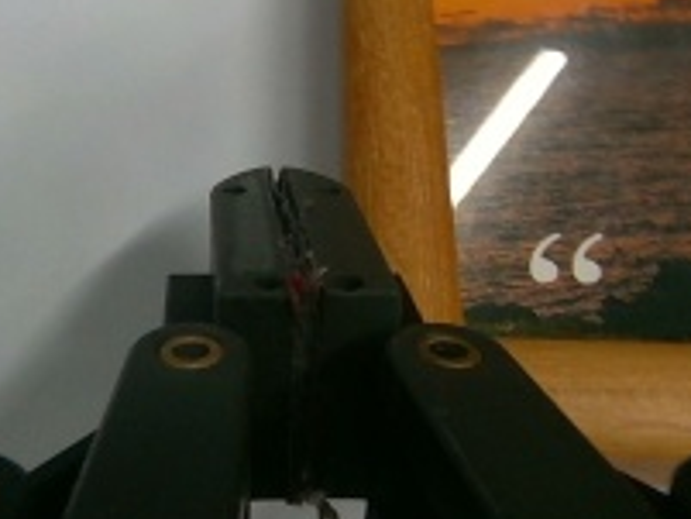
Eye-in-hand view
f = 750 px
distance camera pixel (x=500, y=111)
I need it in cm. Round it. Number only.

11

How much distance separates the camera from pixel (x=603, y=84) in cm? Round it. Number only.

12

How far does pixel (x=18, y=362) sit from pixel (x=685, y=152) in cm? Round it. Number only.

10

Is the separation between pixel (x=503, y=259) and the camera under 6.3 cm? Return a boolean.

False

